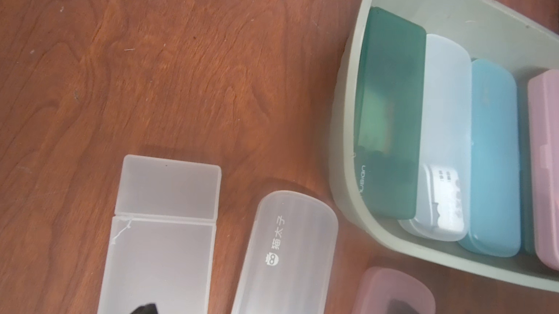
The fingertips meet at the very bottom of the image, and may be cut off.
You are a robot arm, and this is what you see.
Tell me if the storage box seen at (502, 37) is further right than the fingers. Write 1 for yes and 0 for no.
1
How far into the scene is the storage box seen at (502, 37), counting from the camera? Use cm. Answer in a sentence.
The camera is 27.8 cm from the storage box seen at (502, 37).
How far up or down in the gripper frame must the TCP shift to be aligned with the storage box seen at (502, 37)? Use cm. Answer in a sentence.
Jog 9.0 cm up.
